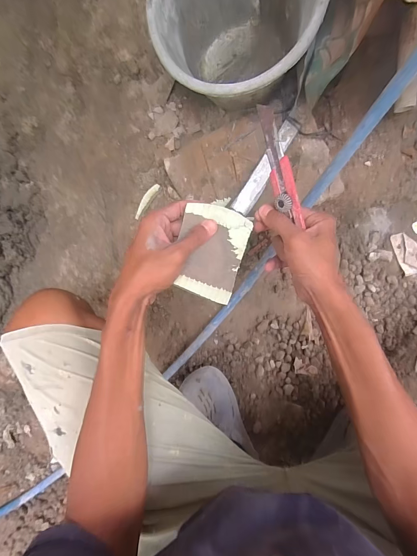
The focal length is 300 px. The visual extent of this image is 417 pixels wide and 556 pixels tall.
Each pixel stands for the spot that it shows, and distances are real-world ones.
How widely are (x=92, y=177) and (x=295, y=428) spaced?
0.699 metres

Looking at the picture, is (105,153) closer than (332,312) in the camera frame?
No

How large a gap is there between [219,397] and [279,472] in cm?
18.9

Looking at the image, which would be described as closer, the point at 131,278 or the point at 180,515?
the point at 131,278

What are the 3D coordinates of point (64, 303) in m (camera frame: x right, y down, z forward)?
(-0.186, 0.033, 0.383)

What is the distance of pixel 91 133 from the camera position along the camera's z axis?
2.122ft

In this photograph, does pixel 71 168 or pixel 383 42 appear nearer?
pixel 383 42

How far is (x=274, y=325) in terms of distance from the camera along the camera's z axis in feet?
2.024

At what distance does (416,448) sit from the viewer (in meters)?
0.285

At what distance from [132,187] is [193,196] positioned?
6.71 inches

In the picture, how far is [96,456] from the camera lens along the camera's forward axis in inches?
11.80

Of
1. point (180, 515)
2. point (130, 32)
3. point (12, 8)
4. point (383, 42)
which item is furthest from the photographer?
point (12, 8)

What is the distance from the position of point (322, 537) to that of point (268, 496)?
0.206 feet

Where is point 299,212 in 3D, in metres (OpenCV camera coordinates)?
(0.108, -0.078, 0.352)

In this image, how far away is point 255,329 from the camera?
2.050ft

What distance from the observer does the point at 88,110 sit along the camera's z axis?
645 millimetres

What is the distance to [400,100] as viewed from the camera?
51.7cm

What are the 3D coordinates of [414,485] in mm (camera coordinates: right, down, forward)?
(195, 196, 281)

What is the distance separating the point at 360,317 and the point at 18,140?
0.792 m

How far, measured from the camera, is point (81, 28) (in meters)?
0.629

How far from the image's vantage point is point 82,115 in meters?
0.661

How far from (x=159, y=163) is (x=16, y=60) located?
1.500ft

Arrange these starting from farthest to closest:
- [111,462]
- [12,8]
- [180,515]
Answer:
[12,8]
[180,515]
[111,462]
